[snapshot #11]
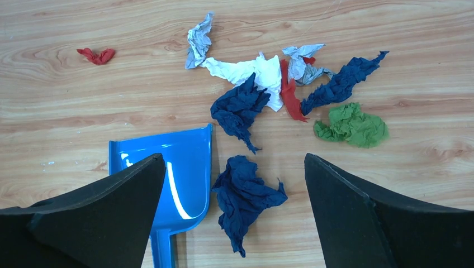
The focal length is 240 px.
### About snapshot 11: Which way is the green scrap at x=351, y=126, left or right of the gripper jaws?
Right.

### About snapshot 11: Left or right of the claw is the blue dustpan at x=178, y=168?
Left.

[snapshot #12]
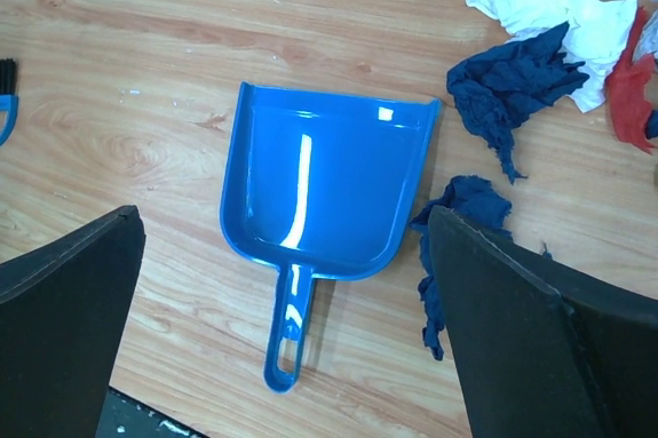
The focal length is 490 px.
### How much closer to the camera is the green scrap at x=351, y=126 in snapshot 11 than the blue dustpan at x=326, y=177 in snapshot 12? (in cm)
8 cm.

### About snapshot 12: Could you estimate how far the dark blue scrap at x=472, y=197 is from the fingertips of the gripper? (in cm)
Approx. 16 cm.

